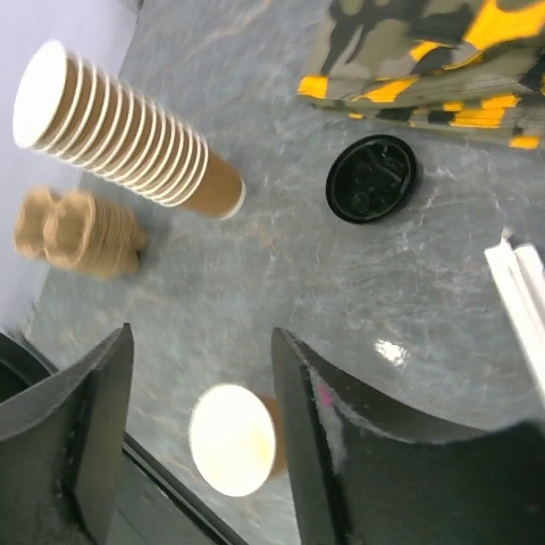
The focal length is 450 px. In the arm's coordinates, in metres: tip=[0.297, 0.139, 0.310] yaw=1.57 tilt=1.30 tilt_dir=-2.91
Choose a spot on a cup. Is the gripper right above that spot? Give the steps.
Cup: at (236, 426)
Spot straight below the gripper: (442, 391)
Gap right in the image ≈ -0.144 m
Gap up in the image ≈ -0.025 m
Image right, in the arm's axes = (cos(yaw), sin(yaw)) = (cos(1.57), sin(1.57)) = (0.001, 1.000)
Image up, in the arm's axes = (-sin(yaw), cos(yaw)) = (-1.000, 0.001)
Move = gap right × image right + gap up × image up = -0.144 × (0.001, 1.000) + (-0.025) × (-1.000, 0.001) = (0.025, -0.144) m
Target = tip + move = (0.297, 0.139) + (0.025, -0.144) = (0.322, -0.005) m
Length of the move = √(0.025² + (-0.144)²) = 0.146 m
Lined up (within 0.02 m)? 0.146 ≥ 0.02, so no
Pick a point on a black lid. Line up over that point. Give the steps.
Black lid: at (372, 176)
Spot straight below the gripper: (442, 391)
Gap right in the image ≈ -0.024 m
Gap up in the image ≈ 0.207 m
Image right, in the arm's axes = (cos(yaw), sin(yaw)) = (cos(1.57), sin(1.57)) = (0.001, 1.000)
Image up, in the arm's axes = (-sin(yaw), cos(yaw)) = (-1.000, 0.001)
Move = gap right × image right + gap up × image up = -0.024 × (0.001, 1.000) + 0.207 × (-1.000, 0.001) = (-0.207, -0.024) m
Target = tip + move = (0.297, 0.139) + (-0.207, -0.024) = (0.090, 0.115) m
Length of the move = √((-0.207)² + (-0.024)²) = 0.208 m
Already lined up (within 0.02 m)? 0.208 ≥ 0.02, so no
